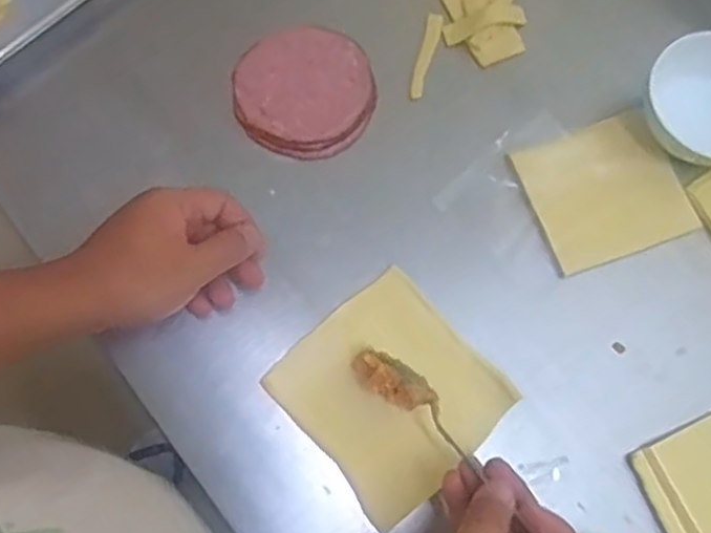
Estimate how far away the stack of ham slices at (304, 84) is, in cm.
55.9
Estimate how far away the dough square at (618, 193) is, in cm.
54.4
